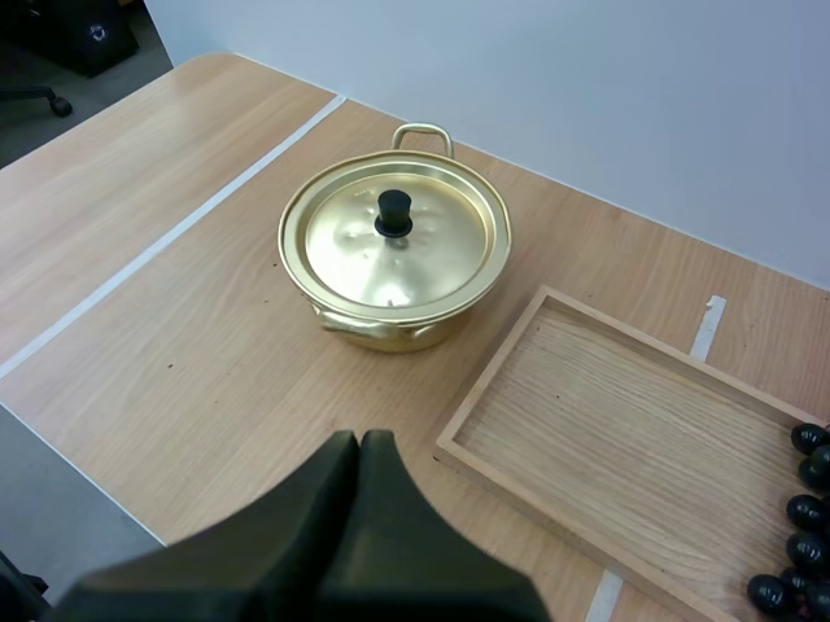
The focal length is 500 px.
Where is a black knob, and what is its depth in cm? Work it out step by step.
Location: (392, 210)
Endpoints: (393, 189), (393, 237)
Size in the image = 237 - 189 = 48 px
True size ≈ 3.3 cm
Distance = focal length × true size / size in the image = 500 × 3.3 / 48 = 34.4 cm
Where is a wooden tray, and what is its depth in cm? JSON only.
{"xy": [608, 428], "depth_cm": 34.9}
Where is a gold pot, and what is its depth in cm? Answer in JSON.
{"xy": [392, 253], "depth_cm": 35.1}
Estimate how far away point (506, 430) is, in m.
0.348
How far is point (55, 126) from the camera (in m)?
1.646
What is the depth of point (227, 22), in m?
0.611
